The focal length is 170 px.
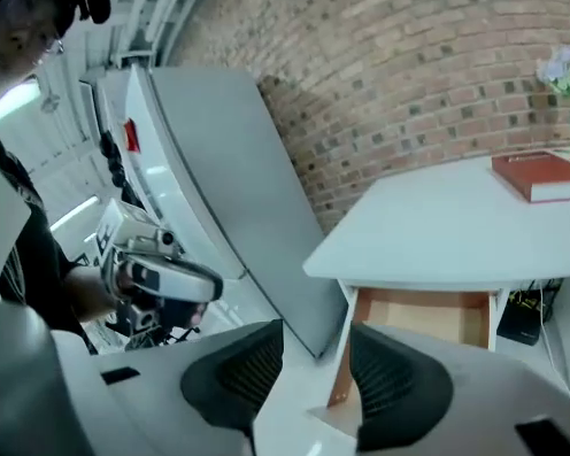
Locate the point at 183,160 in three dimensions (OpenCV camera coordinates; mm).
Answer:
(-346, -226, 542)

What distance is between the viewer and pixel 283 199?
838 mm

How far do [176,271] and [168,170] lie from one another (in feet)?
1.713

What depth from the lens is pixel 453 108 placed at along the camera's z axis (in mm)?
390

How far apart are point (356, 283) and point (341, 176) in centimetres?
64.3

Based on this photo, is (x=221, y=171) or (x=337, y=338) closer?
(x=221, y=171)

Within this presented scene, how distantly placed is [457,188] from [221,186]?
29.40 inches

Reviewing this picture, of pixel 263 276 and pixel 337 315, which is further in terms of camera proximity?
pixel 337 315

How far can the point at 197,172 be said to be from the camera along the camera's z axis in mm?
572

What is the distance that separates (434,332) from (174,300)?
51.2cm

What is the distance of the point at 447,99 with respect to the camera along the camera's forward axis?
38.8 cm

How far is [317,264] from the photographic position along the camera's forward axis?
1.113 feet

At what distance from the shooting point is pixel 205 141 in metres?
0.599

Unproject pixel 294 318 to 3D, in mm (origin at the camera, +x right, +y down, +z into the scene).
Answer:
(37, 433, 770)

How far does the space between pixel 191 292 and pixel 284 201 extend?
718 mm

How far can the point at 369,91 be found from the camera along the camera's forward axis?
563 millimetres

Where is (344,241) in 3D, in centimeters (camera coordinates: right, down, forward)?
(13.2, 3.1, 37.3)

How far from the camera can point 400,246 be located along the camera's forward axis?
0.856ft

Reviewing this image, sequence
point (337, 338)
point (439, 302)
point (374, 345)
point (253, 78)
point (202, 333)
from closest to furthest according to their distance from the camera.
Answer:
point (374, 345) → point (439, 302) → point (253, 78) → point (337, 338) → point (202, 333)

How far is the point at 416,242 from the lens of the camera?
24.5 cm

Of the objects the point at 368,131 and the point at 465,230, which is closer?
the point at 465,230

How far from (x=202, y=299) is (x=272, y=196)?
0.674 meters

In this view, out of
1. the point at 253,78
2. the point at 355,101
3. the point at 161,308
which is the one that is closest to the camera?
the point at 161,308
